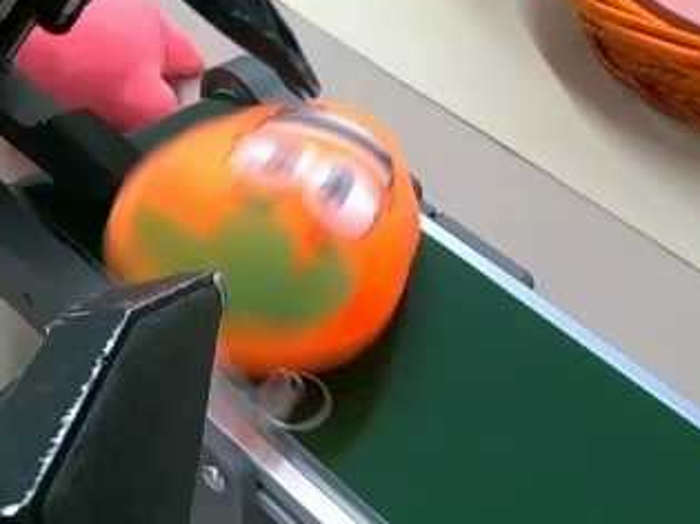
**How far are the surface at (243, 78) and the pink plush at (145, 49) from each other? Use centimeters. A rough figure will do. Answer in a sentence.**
They're about 9 cm apart.

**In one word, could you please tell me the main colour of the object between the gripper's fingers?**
Orange

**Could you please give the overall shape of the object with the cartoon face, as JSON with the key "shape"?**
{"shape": "round"}

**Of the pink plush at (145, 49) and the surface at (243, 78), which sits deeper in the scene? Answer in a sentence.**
It would be the pink plush at (145, 49).

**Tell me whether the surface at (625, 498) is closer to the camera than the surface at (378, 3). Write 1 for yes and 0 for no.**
1

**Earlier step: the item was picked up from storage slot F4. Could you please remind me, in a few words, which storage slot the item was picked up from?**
Storage slot F4

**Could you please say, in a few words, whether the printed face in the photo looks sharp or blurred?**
Blurred, as if by motion

